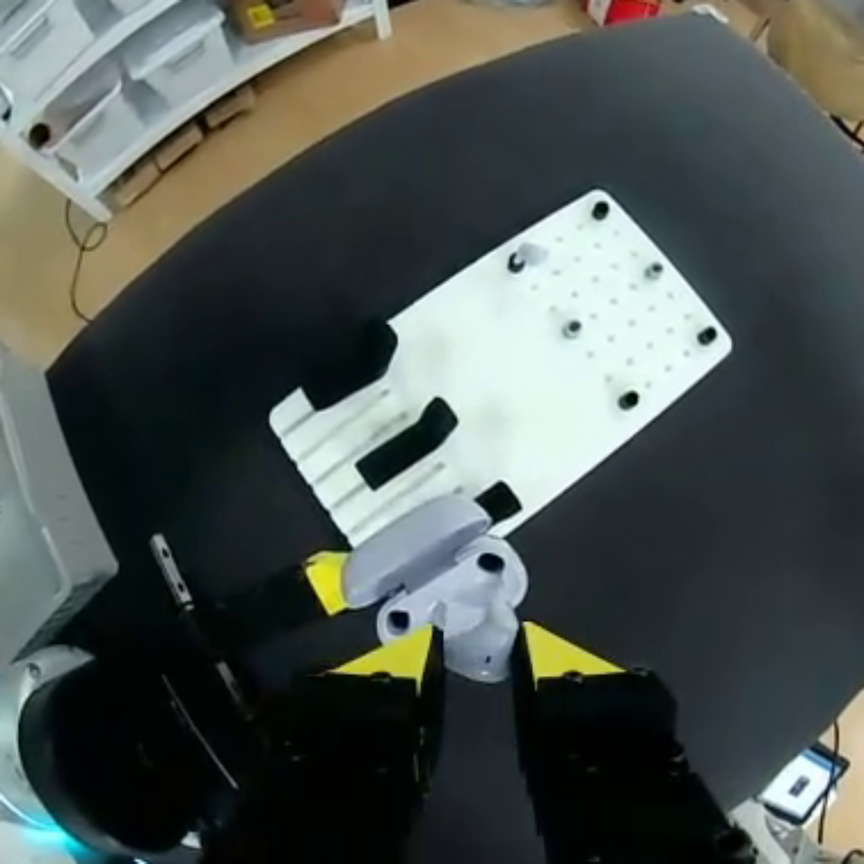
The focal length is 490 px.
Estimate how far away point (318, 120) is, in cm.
112.4
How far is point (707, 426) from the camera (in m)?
0.319
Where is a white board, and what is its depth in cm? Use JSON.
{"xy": [561, 355], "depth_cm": 31.3}
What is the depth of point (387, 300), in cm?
31.9
